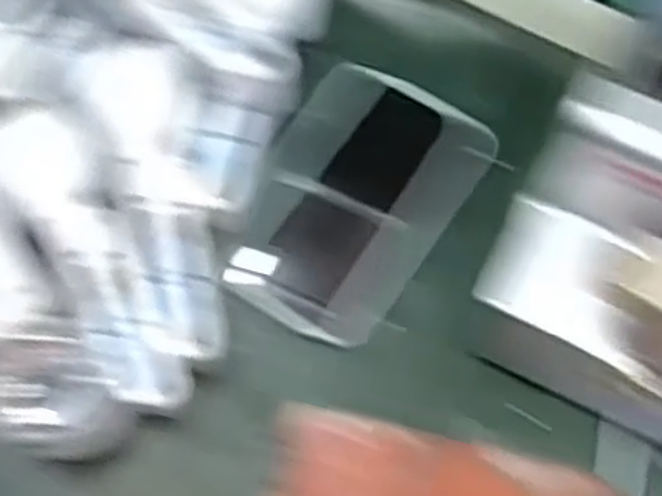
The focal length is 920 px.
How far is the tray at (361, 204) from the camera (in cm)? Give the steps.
Endpoints: (430, 93), (277, 320)
True span ≈ 14.1 cm
Span in pixels = √((430 − 277)² + (320 − 93)²) = 274 px
Depth = focal length × true span / span in pixels = 920 × 14.1 / 274 = 47.3 cm
